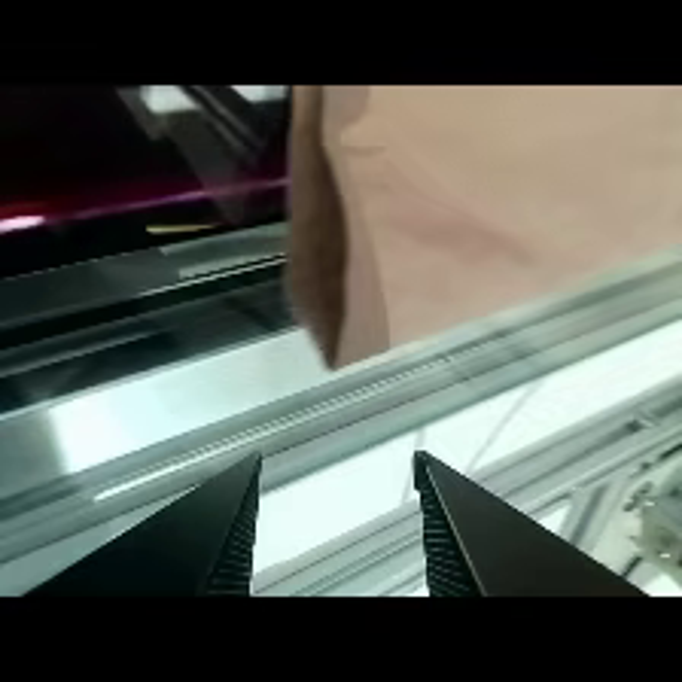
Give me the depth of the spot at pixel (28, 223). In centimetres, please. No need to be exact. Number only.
14
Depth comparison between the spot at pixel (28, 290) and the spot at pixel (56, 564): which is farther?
spot at pixel (56, 564)
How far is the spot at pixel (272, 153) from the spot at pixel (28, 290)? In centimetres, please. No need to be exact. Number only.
6
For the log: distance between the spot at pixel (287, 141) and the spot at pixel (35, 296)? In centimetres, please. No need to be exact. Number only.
6
